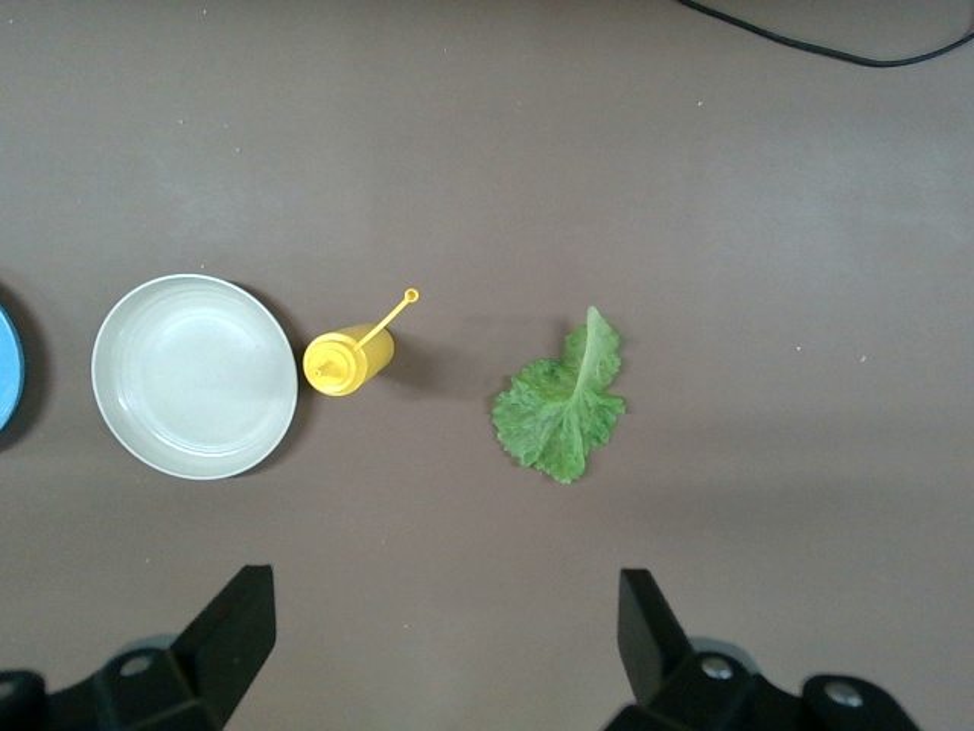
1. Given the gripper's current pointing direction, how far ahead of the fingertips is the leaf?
Close to 397 mm.
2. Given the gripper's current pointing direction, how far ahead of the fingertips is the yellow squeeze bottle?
Close to 266 mm.
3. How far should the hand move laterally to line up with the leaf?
77 mm to the right, roughly.
